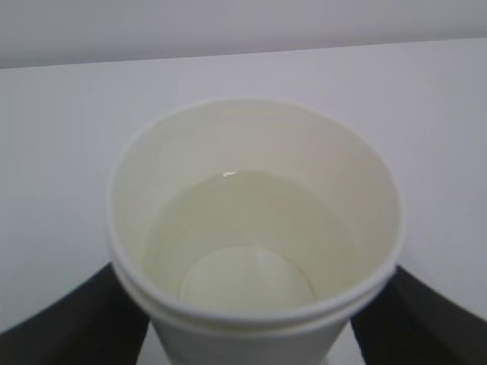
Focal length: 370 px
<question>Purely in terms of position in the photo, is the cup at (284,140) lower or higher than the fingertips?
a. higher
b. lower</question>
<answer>a</answer>
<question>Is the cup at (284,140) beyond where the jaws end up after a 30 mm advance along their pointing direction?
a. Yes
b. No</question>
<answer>b</answer>
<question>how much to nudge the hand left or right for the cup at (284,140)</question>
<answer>right: 0.4 in</answer>
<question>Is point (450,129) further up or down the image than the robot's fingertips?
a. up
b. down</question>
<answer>a</answer>
